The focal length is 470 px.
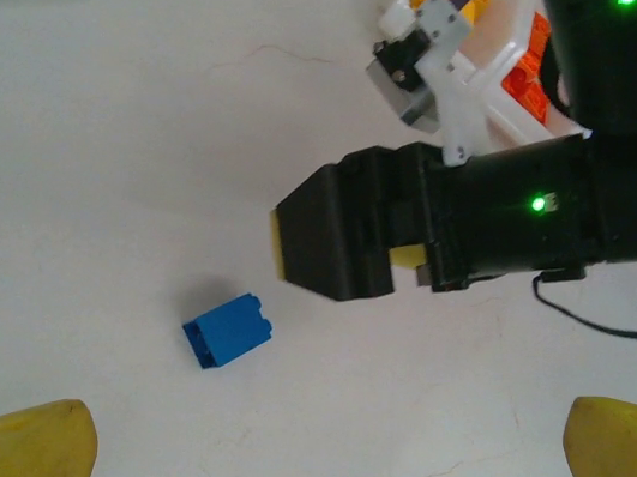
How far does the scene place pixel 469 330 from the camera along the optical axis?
0.420 m

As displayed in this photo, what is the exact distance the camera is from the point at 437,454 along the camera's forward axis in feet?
1.199

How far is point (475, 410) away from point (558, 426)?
112 millimetres

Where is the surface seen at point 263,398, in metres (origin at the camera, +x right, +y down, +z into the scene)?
(-0.036, 0.105, 0.308)

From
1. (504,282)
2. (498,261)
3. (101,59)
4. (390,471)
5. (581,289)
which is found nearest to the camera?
(498,261)

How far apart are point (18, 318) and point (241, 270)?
0.133m

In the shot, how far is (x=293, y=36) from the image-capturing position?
40.8cm

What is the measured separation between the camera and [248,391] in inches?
11.97

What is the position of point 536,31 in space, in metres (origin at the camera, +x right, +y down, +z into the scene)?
(0.229, -0.217, 0.494)

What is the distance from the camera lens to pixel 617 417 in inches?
3.04

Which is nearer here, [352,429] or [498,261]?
[498,261]

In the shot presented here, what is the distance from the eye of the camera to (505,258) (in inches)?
7.77

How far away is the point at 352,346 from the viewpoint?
0.353 m

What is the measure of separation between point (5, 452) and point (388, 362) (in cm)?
31.9

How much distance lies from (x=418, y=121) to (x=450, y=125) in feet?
0.099

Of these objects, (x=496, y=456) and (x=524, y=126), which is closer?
(x=496, y=456)

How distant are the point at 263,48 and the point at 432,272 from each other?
0.897 ft

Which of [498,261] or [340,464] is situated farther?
[340,464]

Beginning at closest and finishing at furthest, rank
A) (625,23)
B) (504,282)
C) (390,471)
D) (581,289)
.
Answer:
(625,23) < (390,471) < (504,282) < (581,289)

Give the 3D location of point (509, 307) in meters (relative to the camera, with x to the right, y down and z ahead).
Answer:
(0.186, 0.067, 0.456)

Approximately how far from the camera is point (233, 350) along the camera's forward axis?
27.5cm

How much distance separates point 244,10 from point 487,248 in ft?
0.986

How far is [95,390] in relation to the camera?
0.261m
